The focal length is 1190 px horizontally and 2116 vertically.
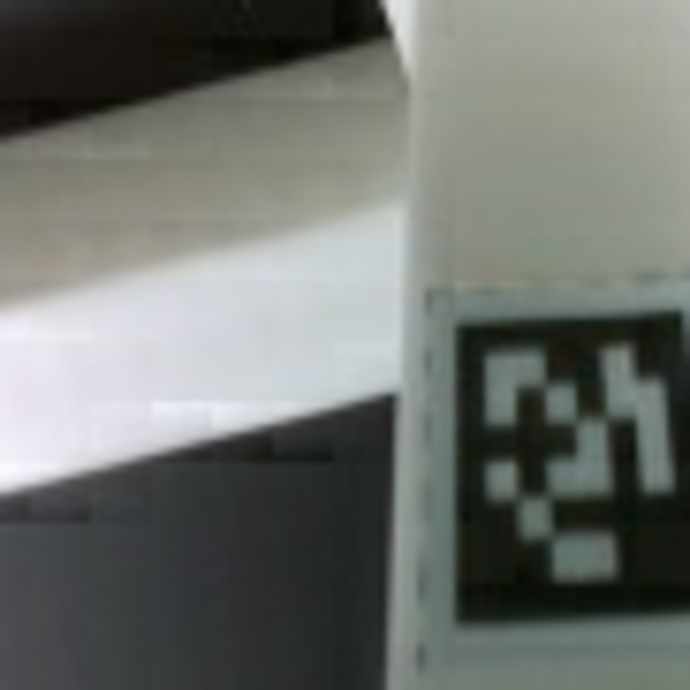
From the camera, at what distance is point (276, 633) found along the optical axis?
26.4cm

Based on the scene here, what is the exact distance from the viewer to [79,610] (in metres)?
0.27

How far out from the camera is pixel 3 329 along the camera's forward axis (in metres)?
0.20

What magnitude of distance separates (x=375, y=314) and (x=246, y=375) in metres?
0.02

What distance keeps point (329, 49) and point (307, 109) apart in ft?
0.04

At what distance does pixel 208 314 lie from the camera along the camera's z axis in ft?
0.65

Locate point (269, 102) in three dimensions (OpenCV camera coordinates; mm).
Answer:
(-13, -23, 209)

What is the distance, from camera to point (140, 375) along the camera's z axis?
7.98 inches

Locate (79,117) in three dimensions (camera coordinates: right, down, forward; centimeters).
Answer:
(-4.6, -2.2, 22.2)

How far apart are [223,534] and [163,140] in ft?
0.20

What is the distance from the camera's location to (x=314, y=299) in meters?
0.20

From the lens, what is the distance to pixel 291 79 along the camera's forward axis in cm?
21.1

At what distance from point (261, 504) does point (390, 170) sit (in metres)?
0.07

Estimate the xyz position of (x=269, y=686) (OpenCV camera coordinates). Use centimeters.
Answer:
(-1.7, 4.3, 27.0)

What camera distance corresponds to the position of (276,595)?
0.26 m

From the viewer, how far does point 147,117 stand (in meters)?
0.22
